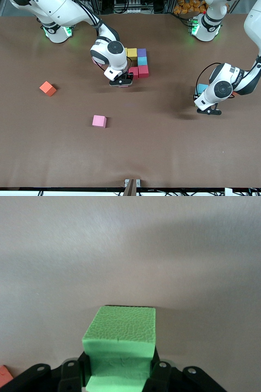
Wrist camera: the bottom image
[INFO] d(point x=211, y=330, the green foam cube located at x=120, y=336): 11 centimeters.
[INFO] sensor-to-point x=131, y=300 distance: 17 centimeters.
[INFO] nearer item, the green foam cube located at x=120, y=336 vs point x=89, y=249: The green foam cube located at x=120, y=336.
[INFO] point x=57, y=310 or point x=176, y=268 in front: Point x=176, y=268.
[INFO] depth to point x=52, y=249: 17 centimeters.
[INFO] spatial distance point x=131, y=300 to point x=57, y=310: 9 centimeters.
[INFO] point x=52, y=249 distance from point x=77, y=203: 5 centimeters.
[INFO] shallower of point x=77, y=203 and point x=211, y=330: Point x=77, y=203.
